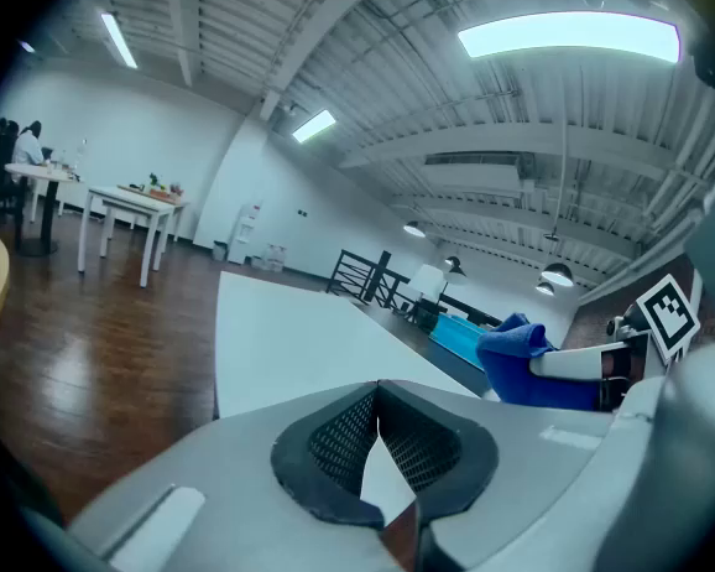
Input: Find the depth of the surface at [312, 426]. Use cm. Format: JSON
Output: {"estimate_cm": 5.7}
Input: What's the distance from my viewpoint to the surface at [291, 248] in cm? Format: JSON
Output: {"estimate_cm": 400.3}
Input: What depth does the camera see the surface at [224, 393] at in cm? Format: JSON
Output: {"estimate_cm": 22.3}
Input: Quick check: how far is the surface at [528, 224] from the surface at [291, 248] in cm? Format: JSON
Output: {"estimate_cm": 467.0}
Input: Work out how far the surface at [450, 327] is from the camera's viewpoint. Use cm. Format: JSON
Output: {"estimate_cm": 84.5}
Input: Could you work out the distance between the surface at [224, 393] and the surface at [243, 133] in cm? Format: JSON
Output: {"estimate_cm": 410.2}
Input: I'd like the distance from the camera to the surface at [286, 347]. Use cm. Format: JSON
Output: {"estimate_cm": 40.6}
